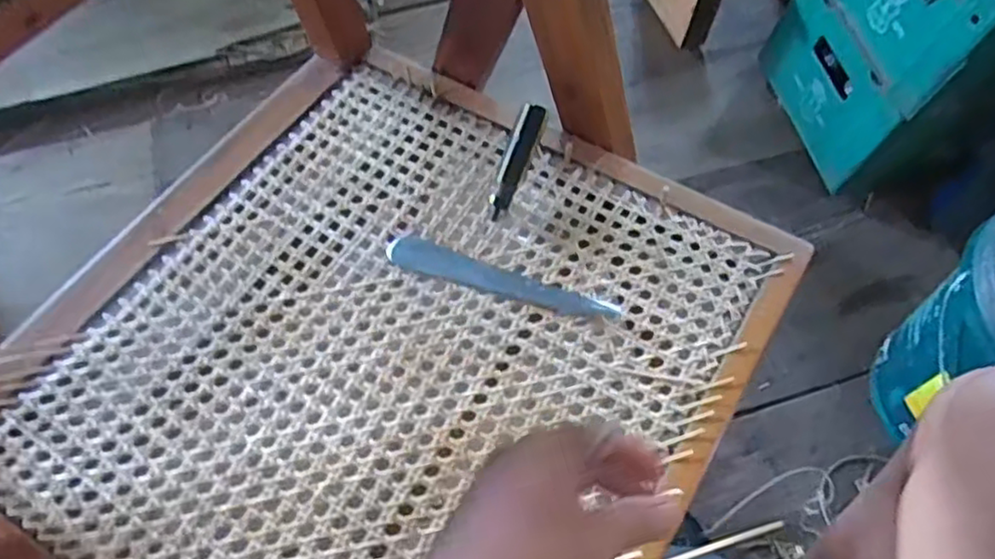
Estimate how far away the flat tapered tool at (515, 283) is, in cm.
53.4
